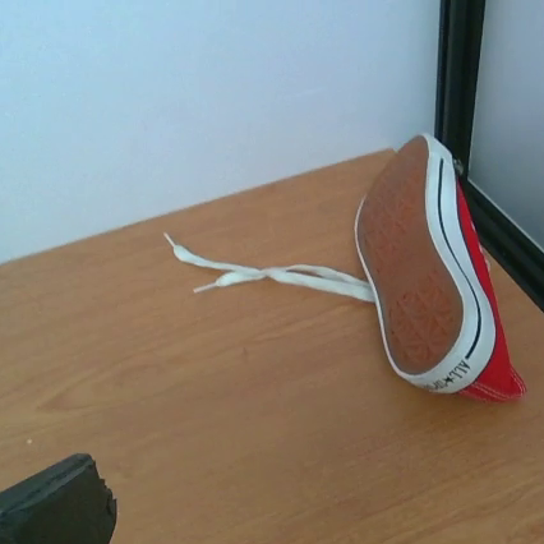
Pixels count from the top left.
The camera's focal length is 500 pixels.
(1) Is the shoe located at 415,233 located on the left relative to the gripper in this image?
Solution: No.
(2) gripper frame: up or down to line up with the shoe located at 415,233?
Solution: Down.
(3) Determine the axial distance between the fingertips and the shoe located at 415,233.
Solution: About 25.6 centimetres.
